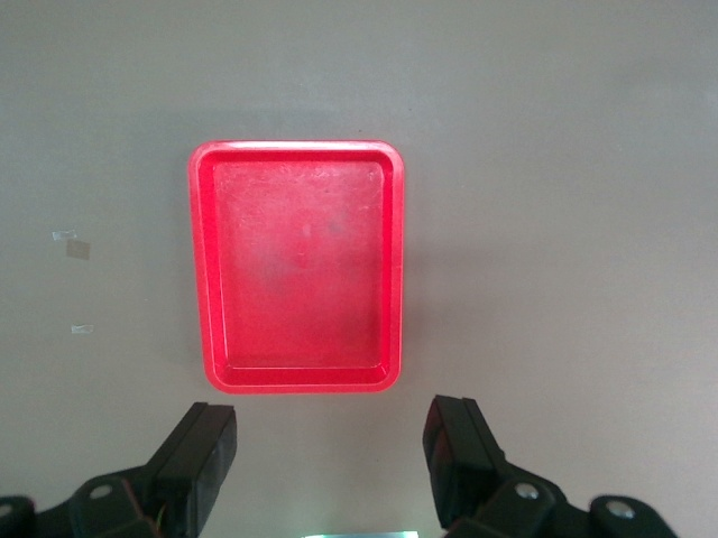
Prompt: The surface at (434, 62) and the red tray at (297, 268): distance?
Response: 31.4 centimetres

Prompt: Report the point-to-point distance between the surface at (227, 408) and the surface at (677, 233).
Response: 63.5 centimetres

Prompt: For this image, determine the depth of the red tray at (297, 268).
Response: 58.5 centimetres

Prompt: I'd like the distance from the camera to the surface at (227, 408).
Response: 20.1 centimetres

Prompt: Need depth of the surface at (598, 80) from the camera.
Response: 54.2 centimetres

